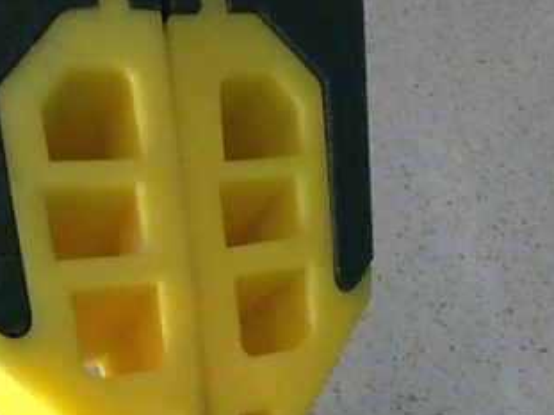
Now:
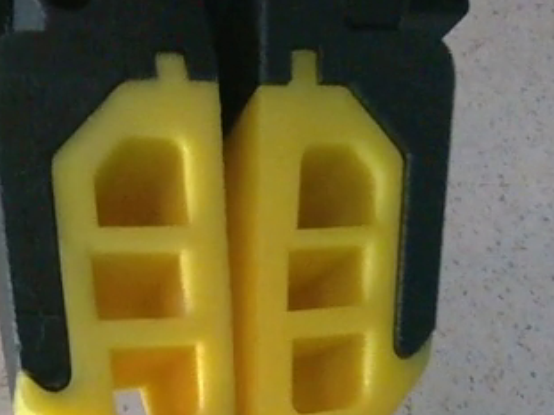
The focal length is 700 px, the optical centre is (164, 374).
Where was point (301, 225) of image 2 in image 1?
moved
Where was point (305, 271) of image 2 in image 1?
moved
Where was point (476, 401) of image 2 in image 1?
[400, 378]
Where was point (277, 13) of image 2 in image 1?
moved
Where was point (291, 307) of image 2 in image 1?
moved
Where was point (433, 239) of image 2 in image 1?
moved
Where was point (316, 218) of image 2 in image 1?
moved
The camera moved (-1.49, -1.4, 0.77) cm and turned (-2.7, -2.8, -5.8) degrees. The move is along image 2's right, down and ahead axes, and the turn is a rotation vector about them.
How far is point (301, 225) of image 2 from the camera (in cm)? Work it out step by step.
Match in image 1: it moved, so can't triangulate
Depth by eye ≈ 9.5 cm
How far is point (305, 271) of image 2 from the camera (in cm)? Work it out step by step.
Match in image 1: it moved, so can't triangulate
Depth by eye ≈ 8.9 cm
